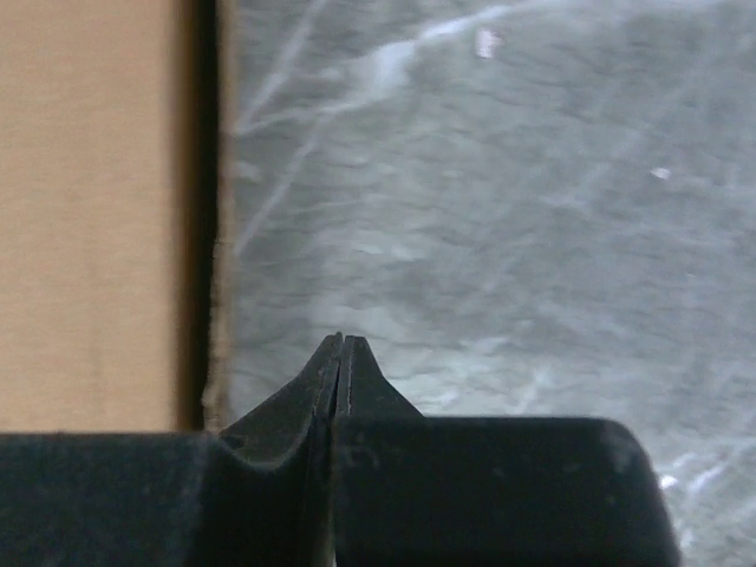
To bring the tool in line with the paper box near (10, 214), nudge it left.
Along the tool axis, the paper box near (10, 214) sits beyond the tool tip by 4 cm.
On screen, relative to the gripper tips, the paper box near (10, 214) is higher.
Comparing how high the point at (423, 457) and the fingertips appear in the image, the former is lower.
